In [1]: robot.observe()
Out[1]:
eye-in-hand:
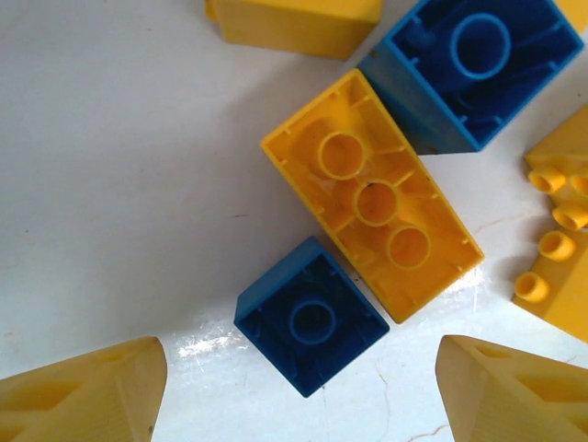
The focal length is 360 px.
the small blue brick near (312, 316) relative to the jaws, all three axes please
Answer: Head 0.004 metres to the right, 0.000 metres up and 0.015 metres forward.
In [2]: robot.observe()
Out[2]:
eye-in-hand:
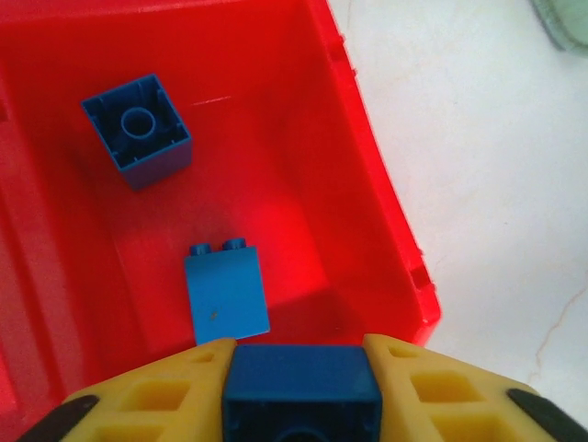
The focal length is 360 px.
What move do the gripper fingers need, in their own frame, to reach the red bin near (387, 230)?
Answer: Estimate: 0.032 metres to the right, 0.011 metres up and 0.050 metres forward.
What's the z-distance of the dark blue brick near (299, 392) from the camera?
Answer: 0.069 metres.
